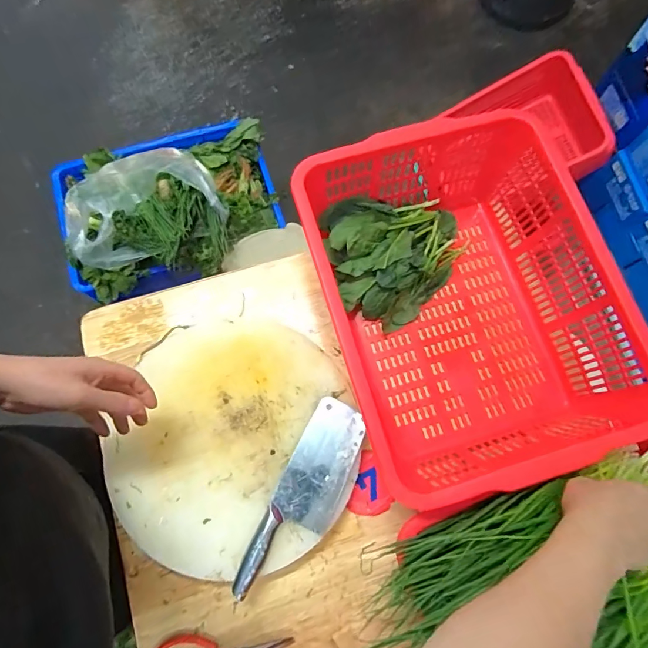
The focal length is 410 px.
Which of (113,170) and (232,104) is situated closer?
(113,170)

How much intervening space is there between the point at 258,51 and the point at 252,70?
120 mm

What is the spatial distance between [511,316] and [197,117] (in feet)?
5.08

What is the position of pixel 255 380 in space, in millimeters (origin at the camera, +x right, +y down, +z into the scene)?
(-104, 87, 621)

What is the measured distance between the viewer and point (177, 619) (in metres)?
0.56

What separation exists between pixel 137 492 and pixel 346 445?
305mm

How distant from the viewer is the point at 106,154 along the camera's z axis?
1193mm

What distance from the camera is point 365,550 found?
0.59 m

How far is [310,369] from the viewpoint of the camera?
2.033 feet

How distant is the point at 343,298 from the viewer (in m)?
0.67

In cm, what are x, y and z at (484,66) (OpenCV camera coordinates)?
(70.6, -112.1, 181.9)

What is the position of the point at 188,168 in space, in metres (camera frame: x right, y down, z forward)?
(-0.324, -0.372, 1.004)

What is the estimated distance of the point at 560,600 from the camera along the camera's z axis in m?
0.28

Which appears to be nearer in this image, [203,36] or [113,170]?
[113,170]

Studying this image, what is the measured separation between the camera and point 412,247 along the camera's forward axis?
675 millimetres

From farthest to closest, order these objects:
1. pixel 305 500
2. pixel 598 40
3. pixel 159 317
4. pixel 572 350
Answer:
pixel 598 40 → pixel 159 317 → pixel 572 350 → pixel 305 500

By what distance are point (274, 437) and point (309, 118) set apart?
1.59 m

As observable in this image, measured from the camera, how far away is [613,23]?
1.71 m

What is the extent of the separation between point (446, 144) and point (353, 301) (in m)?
0.28

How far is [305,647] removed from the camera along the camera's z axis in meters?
0.55

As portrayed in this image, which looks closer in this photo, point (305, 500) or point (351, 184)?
point (305, 500)

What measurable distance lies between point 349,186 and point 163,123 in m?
1.39

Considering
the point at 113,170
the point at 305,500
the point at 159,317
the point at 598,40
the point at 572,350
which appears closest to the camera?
the point at 305,500
